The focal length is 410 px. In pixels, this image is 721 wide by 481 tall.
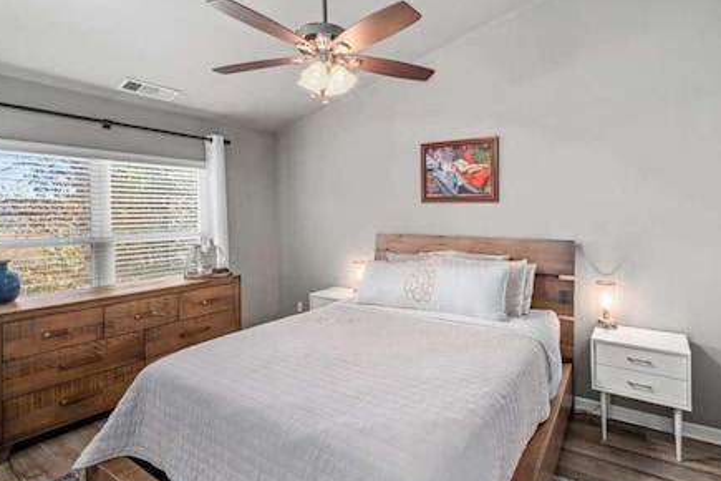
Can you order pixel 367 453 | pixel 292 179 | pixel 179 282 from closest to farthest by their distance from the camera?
pixel 367 453 → pixel 179 282 → pixel 292 179

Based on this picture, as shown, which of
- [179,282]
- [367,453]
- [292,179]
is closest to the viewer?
[367,453]

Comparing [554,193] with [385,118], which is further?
[385,118]

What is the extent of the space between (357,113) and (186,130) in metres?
1.56

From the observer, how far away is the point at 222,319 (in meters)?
3.63

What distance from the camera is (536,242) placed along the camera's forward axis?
2.87 metres

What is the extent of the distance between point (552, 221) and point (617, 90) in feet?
3.18

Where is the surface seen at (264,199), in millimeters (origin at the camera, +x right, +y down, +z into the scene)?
(-1009, -459, 4531)

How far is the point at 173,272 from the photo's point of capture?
3932 millimetres

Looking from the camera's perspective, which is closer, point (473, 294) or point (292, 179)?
point (473, 294)

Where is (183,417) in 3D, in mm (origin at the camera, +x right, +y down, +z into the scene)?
(-667, 669, 1694)

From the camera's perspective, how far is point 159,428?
70.1 inches

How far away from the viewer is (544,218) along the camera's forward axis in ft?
9.41

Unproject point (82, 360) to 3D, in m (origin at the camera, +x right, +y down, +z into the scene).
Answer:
(-1.75, 0.75, 2.85)

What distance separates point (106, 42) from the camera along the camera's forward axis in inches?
103

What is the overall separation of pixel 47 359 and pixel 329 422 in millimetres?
2210

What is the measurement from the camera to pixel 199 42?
2745 millimetres

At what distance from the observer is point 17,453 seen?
8.74 ft

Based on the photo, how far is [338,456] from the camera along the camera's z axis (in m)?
1.24

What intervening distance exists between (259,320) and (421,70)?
329cm

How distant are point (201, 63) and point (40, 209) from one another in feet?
4.99

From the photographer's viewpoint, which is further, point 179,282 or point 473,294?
point 179,282

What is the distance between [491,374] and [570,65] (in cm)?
224
